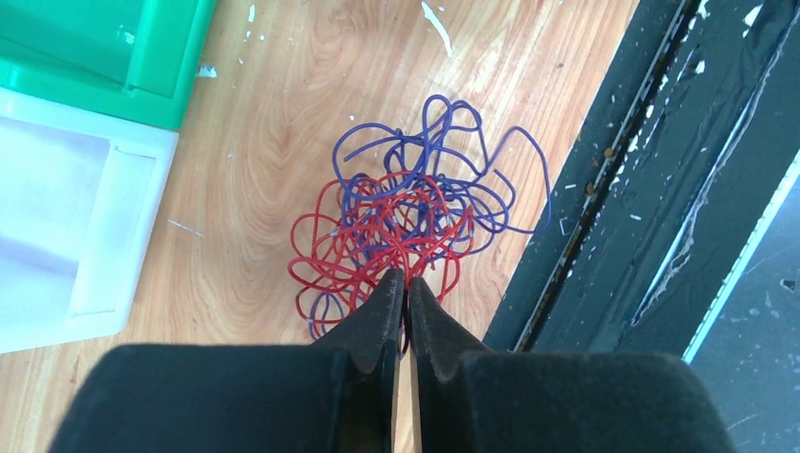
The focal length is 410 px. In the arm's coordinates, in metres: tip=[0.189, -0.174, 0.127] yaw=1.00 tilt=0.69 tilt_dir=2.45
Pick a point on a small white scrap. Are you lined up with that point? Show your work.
Small white scrap: at (434, 19)
Spot straight below the gripper: (389, 224)
Offset right in the picture ≈ 0.025 m
Offset up in the picture ≈ 0.124 m
Picture right, in the arm's axes = (cos(yaw), sin(yaw)) = (cos(1.00), sin(1.00)) = (0.540, 0.841)
Picture up, in the arm's axes = (-sin(yaw), cos(yaw)) = (-0.841, 0.540)
Move = offset right * picture right + offset up * picture up = 0.025 * (0.540, 0.841) + 0.124 * (-0.841, 0.540) = (-0.091, 0.088) m
Goal = tip + move = (0.189, -0.174) + (-0.091, 0.088) = (0.098, -0.086) m
Length of the move = sqrt((-0.091)^2 + 0.088^2) = 0.127 m
Lined up (within 0.02 m)? 0.127 >= 0.02, so no
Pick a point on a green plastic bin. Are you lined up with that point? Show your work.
Green plastic bin: at (101, 56)
Spot straight below the gripper: (389, 224)
Offset right in the picture ≈ -0.160 m
Offset up in the picture ≈ 0.096 m
Picture right, in the arm's axes = (cos(yaw), sin(yaw)) = (cos(1.00), sin(1.00)) = (0.540, 0.841)
Picture up, in the arm's axes = (-sin(yaw), cos(yaw)) = (-0.841, 0.540)
Move = offset right * picture right + offset up * picture up = -0.160 * (0.540, 0.841) + 0.096 * (-0.841, 0.540) = (-0.167, -0.083) m
Goal = tip + move = (0.189, -0.174) + (-0.167, -0.083) = (0.022, -0.257) m
Length of the move = sqrt((-0.167)^2 + (-0.083)^2) = 0.186 m
Lined up (within 0.02 m)? 0.186 >= 0.02, so no
